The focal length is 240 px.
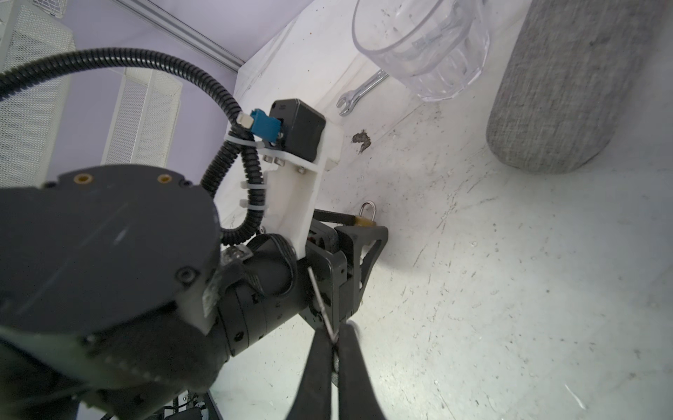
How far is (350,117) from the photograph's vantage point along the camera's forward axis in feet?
0.994

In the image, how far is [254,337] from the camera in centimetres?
13.8

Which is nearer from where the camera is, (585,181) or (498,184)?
(585,181)

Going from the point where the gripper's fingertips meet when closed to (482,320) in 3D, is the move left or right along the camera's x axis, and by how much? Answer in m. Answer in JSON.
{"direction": "right", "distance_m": 0.107}

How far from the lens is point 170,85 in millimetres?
498

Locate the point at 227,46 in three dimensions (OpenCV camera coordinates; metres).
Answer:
(-0.295, -0.412, 0.661)

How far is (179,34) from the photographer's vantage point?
0.615 m

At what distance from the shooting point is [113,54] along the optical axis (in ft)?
0.365

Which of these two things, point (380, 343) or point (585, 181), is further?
point (380, 343)

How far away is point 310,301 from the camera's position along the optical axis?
165mm

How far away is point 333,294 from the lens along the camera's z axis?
148mm

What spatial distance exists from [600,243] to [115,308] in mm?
220

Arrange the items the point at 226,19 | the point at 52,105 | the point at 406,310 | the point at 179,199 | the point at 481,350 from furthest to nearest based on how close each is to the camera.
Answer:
1. the point at 226,19
2. the point at 52,105
3. the point at 406,310
4. the point at 481,350
5. the point at 179,199

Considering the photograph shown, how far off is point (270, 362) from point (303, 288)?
24.1cm

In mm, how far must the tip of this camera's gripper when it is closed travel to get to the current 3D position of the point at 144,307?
63

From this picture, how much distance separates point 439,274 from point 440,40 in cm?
16.0

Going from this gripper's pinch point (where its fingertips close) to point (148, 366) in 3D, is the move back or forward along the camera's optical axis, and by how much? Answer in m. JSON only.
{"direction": "back", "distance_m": 0.028}

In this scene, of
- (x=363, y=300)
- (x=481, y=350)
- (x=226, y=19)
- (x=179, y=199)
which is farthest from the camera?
(x=226, y=19)

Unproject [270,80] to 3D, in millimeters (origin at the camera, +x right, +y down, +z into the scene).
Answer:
(-133, -248, 507)

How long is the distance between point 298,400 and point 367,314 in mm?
187

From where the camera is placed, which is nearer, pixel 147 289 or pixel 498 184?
pixel 147 289

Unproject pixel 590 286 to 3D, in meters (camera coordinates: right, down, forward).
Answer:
(0.146, 0.044, 0.133)

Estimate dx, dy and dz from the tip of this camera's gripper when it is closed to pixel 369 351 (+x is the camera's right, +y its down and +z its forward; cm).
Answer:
(3.6, 8.2, 13.0)

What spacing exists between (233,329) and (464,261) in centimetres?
16.5

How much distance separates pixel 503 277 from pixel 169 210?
19.8 centimetres

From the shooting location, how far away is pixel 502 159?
0.154m

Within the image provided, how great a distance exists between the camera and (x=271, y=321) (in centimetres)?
14.5
